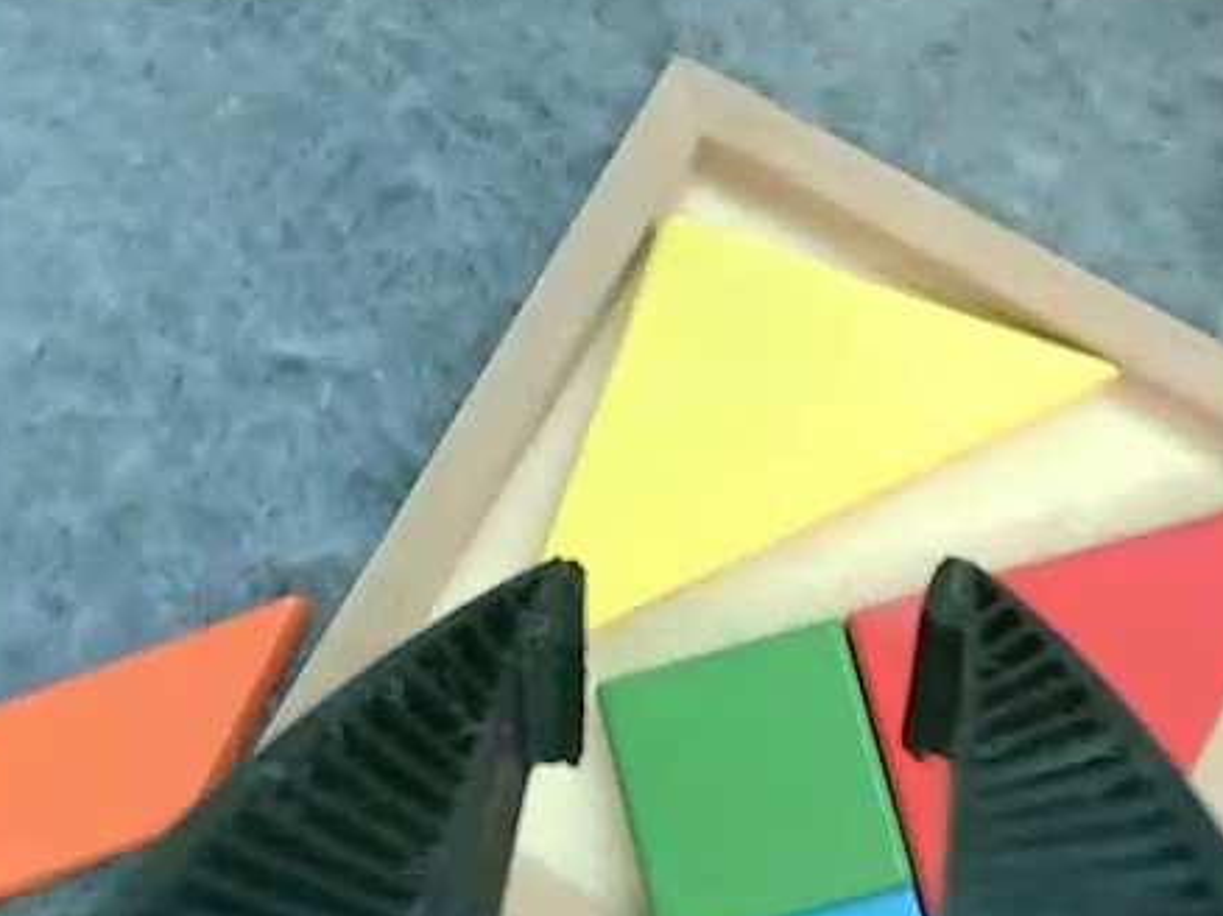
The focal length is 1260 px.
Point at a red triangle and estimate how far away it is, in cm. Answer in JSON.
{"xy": [1137, 599], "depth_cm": 17.4}
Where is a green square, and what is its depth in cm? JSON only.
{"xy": [749, 780], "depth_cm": 17.1}
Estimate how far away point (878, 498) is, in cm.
18.5
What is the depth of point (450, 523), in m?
0.186
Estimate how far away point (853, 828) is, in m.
0.170
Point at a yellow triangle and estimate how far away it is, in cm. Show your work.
Location: (786, 389)
Endpoints: (712, 218), (849, 505)
Size in pixels = √((849 − 712)² + (505 − 218)²) = 318 px
Physical size ≈ 4.7 cm
Depth = focal length × physical size ÷ size in pixels = 1260 × 4.7 ÷ 318 = 18.6 cm
